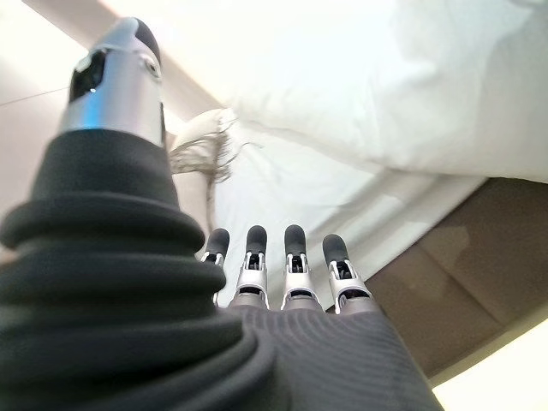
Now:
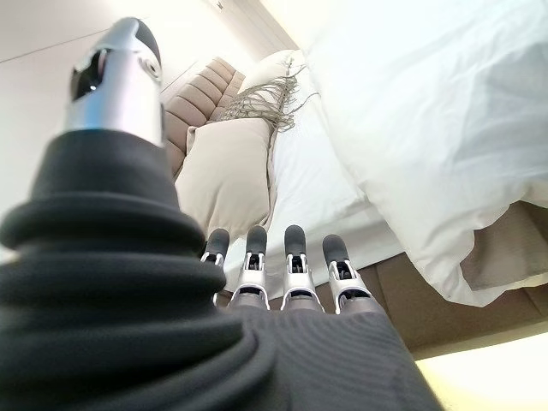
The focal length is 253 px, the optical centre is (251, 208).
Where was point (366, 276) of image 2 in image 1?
hidden
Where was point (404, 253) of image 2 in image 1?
hidden
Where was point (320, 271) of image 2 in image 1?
hidden
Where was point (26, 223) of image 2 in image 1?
on the gripper
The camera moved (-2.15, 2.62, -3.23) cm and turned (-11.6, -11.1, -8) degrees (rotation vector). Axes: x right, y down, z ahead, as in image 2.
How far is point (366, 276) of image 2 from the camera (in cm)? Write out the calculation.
In image 1: hidden, so can't triangulate
Estimated depth ≈ 54.9 cm
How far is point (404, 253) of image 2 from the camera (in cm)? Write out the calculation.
In image 1: hidden, so can't triangulate
Estimated depth ≈ 51.0 cm
